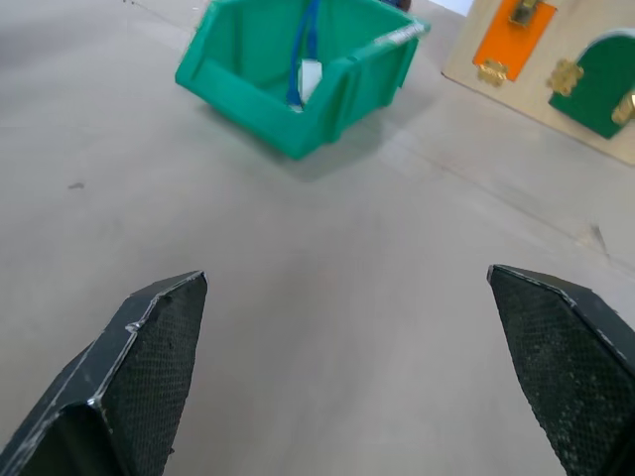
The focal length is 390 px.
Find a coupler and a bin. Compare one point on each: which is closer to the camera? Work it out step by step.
Coupler: at (309, 73), depth ≈ 32.5 cm
Bin: at (289, 124), depth ≈ 26.6 cm
Depths: 26.6 < 32.5
Closer: bin
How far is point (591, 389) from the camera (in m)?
0.065
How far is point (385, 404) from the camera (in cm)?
18.3
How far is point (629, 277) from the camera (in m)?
0.281
